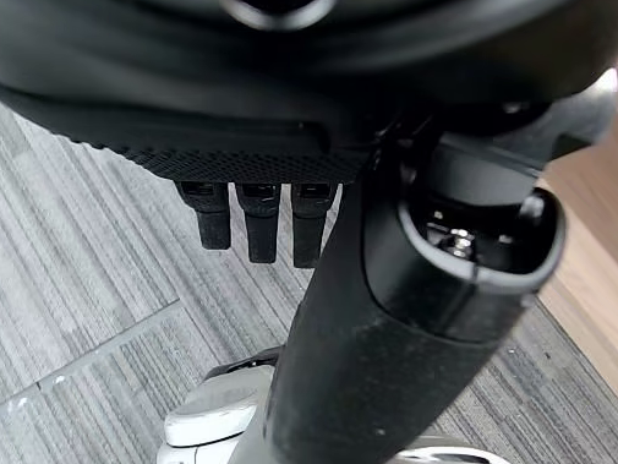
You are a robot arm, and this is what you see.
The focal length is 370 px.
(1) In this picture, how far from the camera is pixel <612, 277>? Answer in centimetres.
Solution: 35.7 cm.
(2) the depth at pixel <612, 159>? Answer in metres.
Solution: 0.380 m.
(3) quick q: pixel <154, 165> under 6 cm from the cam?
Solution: No.
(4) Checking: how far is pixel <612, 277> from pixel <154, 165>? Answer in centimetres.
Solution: 42.7 cm.
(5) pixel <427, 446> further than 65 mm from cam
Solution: Yes.
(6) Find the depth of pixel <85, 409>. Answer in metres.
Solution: 0.325 m.
